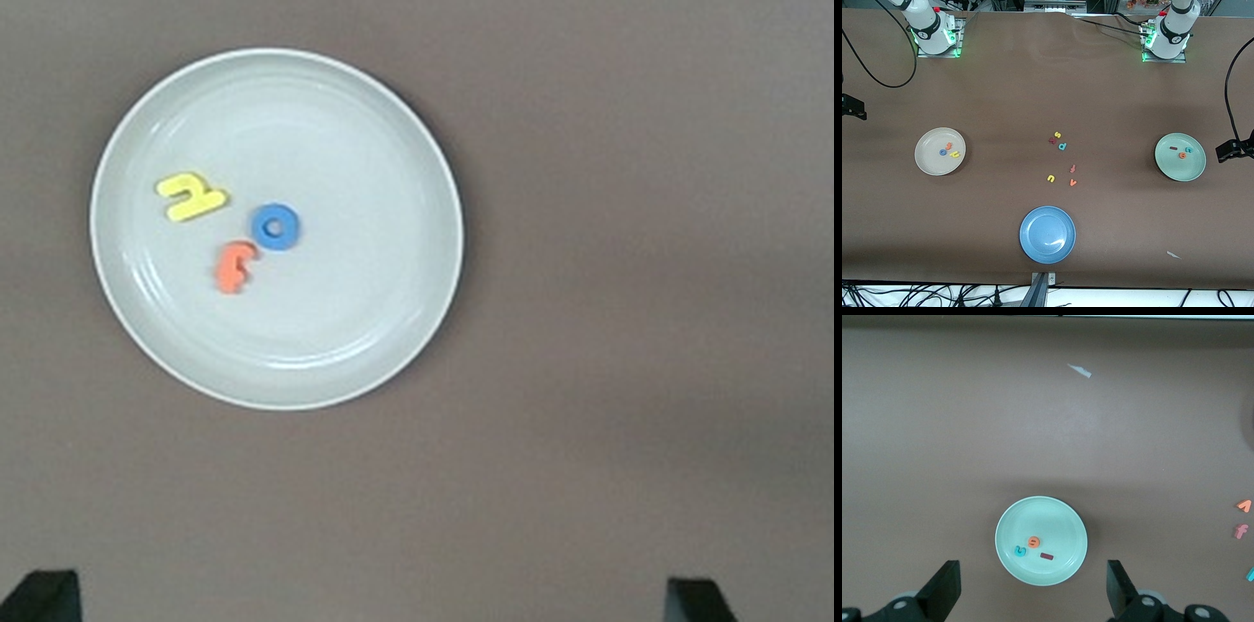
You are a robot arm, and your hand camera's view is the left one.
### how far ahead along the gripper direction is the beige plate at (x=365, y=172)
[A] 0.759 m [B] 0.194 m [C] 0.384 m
C

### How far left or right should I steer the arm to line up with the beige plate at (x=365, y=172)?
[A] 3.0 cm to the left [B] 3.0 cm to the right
A

